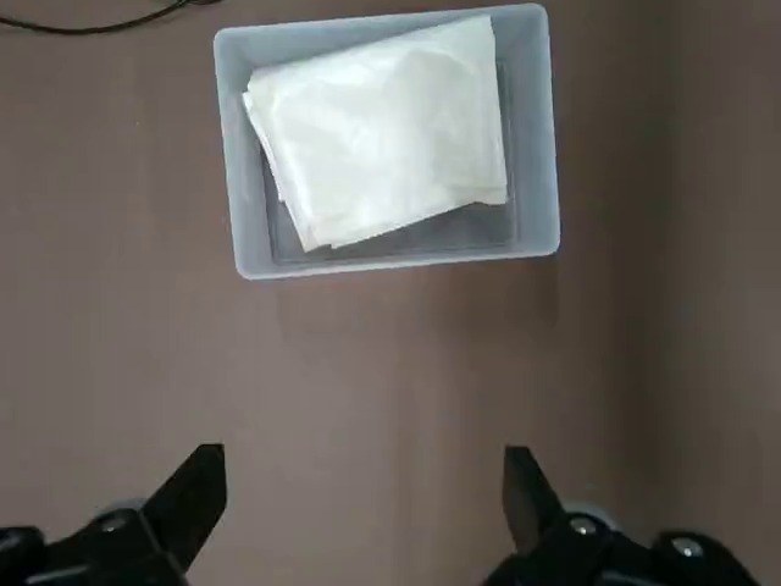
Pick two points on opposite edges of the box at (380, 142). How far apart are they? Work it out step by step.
Actual span: about 32.4 cm
Edges: (225, 155), (553, 128)
Apparent span = sqrt((553 - 225)^2 + (155 - 128)^2) = 329 px
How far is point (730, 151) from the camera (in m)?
0.561
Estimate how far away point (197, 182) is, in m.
0.560
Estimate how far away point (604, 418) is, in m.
0.581
